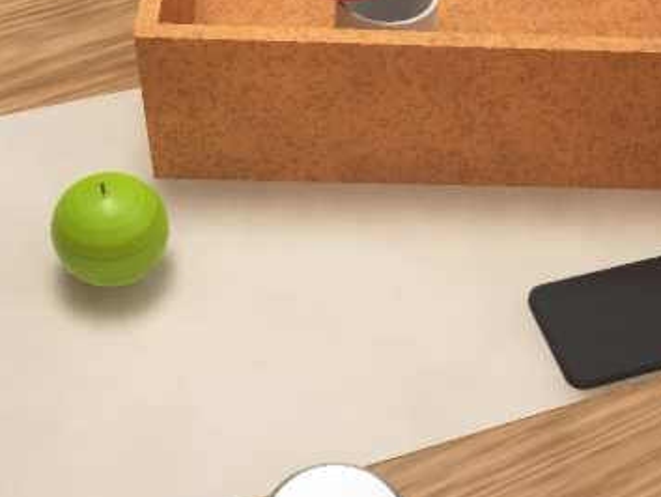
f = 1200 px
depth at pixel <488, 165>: 77 centimetres
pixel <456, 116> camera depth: 73 centimetres
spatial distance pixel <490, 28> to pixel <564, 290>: 25 centimetres
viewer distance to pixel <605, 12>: 89 centimetres
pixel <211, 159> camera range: 77 centimetres
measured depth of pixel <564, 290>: 72 centimetres
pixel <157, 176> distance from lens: 78 centimetres
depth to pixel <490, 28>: 88 centimetres
